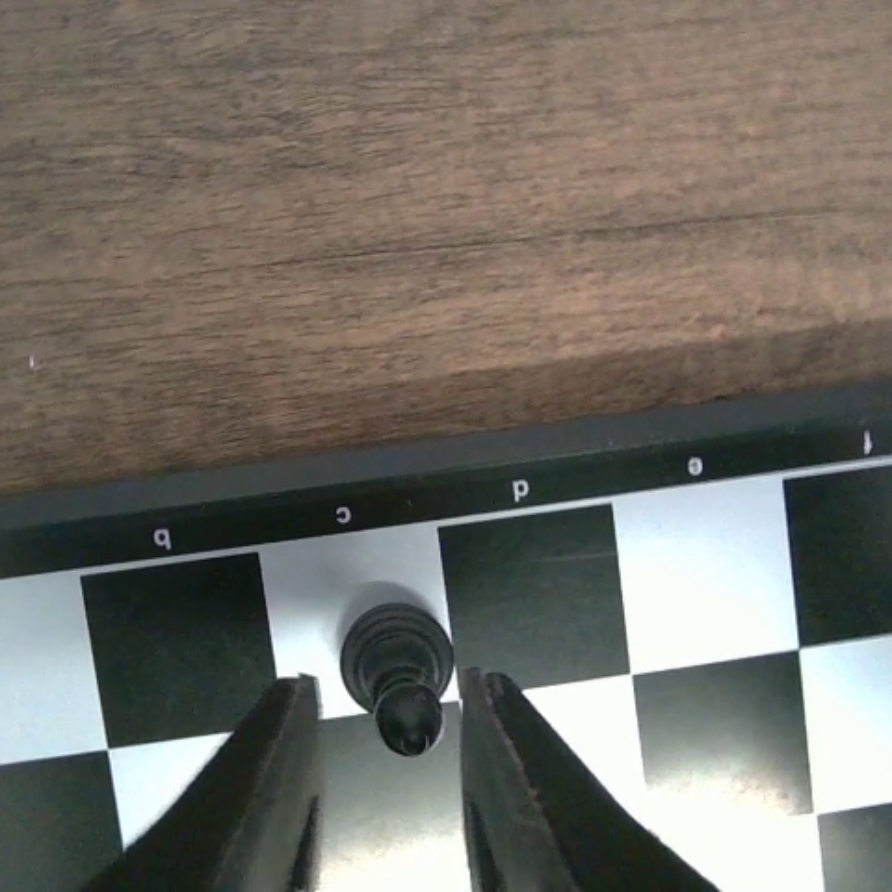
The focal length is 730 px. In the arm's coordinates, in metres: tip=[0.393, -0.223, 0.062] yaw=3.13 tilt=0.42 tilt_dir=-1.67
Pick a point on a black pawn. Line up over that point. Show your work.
Black pawn: at (394, 655)
Spot straight below the gripper: (392, 710)
Gap right in the image ~ 0.001 m
Gap up in the image ~ 0.002 m
Image right, in the arm's axes = (cos(yaw), sin(yaw)) = (cos(3.13), sin(3.13)) = (-1.000, 0.012)
Image up, in the arm's axes = (-sin(yaw), cos(yaw)) = (-0.012, -1.000)
Move = gap right * image right + gap up * image up = 0.001 * (-1.000, 0.012) + 0.002 * (-0.012, -1.000) = (-0.001, -0.002) m
Goal = tip + move = (0.393, -0.223) + (-0.001, -0.002) = (0.392, -0.225) m
Length of the move = sqrt((-0.001)**2 + (-0.002)**2) = 0.002 m
Lined up before moving (within 0.02 m)? 0.002 < 0.02, so yes
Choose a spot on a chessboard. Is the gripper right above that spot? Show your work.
Chessboard: at (725, 593)
Spot straight below the gripper: (392, 710)
Gap right in the image ~ 0.062 m
Gap up in the image ~ 0.008 m
Image right, in the arm's axes = (cos(yaw), sin(yaw)) = (cos(3.13), sin(3.13)) = (-1.000, 0.012)
Image up, in the arm's axes = (-sin(yaw), cos(yaw)) = (-0.012, -1.000)
Move = gap right * image right + gap up * image up = 0.062 * (-1.000, 0.012) + 0.008 * (-0.012, -1.000) = (-0.062, -0.007) m
Goal = tip + move = (0.393, -0.223) + (-0.062, -0.007) = (0.331, -0.230) m
Length of the move = sqrt((-0.062)**2 + (-0.007)**2) = 0.062 m
Lined up (within 0.02 m)? 0.062 >= 0.02, so no
